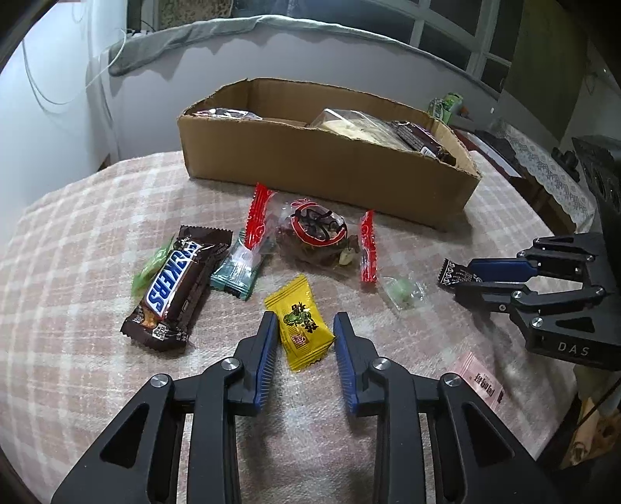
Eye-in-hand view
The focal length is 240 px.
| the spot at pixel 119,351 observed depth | 0.100 m |
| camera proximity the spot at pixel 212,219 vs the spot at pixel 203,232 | the spot at pixel 203,232 |
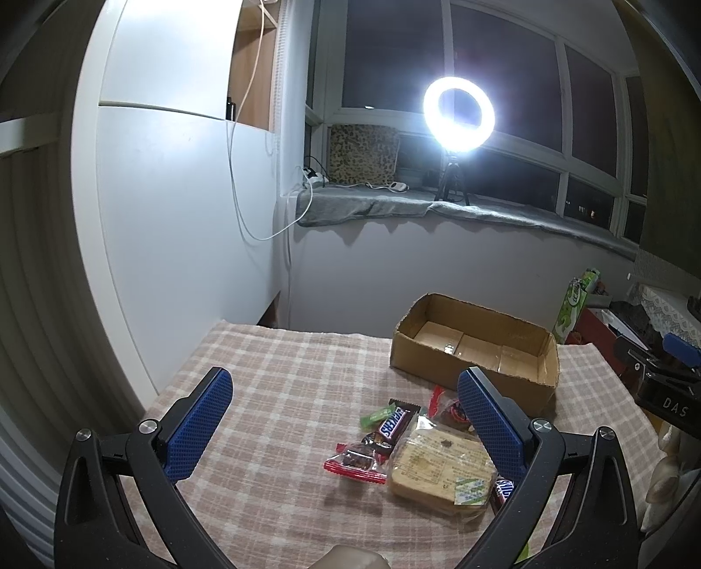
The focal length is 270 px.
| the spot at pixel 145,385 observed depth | 0.277 m |
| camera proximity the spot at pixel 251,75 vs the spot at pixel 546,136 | the spot at pixel 251,75 |
